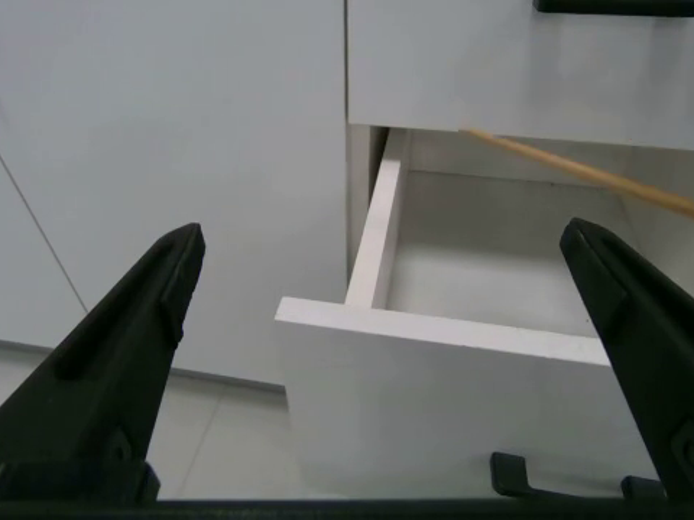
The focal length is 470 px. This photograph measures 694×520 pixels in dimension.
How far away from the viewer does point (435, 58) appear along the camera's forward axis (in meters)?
0.362

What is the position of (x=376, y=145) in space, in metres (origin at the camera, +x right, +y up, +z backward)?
(0.027, 0.105, -0.439)

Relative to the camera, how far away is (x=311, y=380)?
0.917 feet

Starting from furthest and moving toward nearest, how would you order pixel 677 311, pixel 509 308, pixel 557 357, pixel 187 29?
pixel 509 308, pixel 187 29, pixel 557 357, pixel 677 311

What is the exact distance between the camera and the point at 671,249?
47.7 centimetres

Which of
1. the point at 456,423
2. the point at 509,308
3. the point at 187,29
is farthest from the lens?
the point at 509,308

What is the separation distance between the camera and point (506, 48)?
13.73 inches

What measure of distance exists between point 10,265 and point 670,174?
2.573 ft

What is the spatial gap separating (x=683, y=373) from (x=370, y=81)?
0.342m

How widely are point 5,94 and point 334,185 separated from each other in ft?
1.052

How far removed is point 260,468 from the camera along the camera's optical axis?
2.153ft

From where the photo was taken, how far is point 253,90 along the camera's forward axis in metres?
0.402

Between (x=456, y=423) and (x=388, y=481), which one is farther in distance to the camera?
(x=388, y=481)

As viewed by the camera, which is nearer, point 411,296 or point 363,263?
point 363,263

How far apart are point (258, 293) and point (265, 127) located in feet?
0.684

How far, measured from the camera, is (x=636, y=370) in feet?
0.320

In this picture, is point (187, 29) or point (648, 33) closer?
point (648, 33)

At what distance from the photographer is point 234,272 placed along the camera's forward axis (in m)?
0.540

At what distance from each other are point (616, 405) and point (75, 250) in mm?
571

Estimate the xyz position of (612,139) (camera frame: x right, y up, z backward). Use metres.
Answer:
(0.211, 0.096, -0.377)

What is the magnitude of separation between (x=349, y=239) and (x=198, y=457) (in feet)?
1.348

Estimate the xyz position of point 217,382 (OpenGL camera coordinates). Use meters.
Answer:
(-0.204, -0.193, -0.745)

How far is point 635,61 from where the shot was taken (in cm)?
33.9
